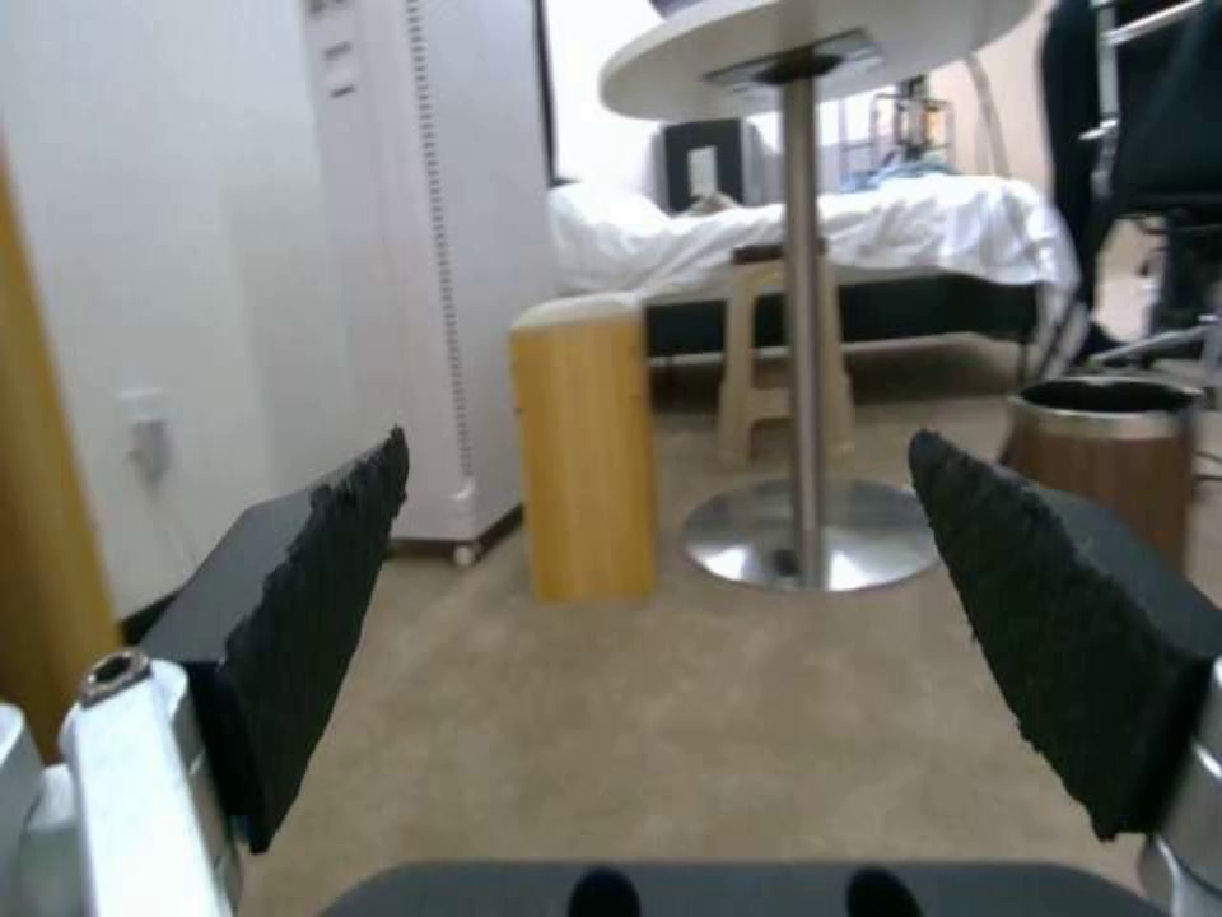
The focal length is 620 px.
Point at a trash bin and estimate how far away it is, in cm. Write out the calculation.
Position in the image: (579, 348)
Endpoints: (522, 454), (651, 444)
Size in the image = √((651 − 522)² + (454 − 444)²) = 129 px
Real size ≈ 23.7 cm
Depth = focal length × real size / size in the image = 620 × 23.7 / 129 = 113.9 cm
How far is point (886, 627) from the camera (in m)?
0.962
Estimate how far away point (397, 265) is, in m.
1.291
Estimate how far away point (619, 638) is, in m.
1.042
